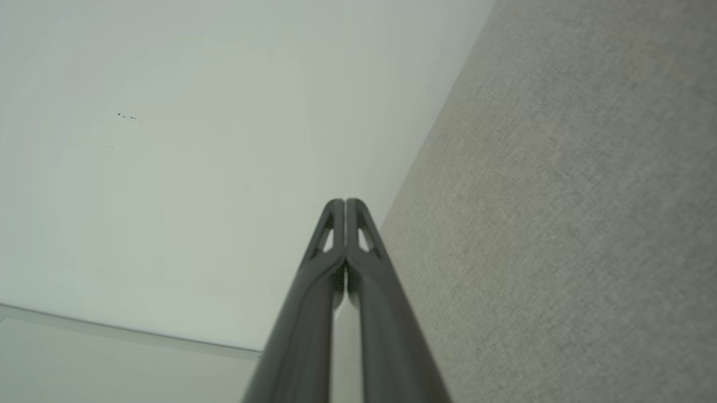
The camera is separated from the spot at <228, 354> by 108.8cm.
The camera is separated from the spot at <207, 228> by 78.5cm.
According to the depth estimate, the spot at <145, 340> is 99.8cm from the camera.
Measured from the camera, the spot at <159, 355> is 99.7cm away.
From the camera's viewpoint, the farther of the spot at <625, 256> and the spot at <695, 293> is the spot at <625, 256>.
